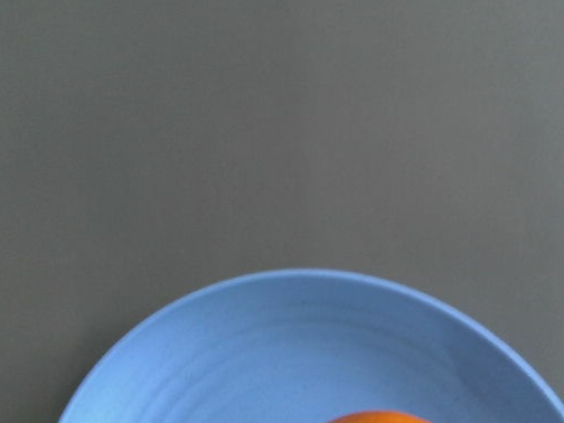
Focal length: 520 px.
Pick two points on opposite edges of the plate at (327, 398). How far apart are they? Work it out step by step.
Real size: about 19.1 cm
Edges: (73, 398), (556, 398)
Apparent size = 556 - 73 = 483 px
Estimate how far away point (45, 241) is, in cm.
25.0
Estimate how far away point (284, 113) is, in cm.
23.6
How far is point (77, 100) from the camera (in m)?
0.251
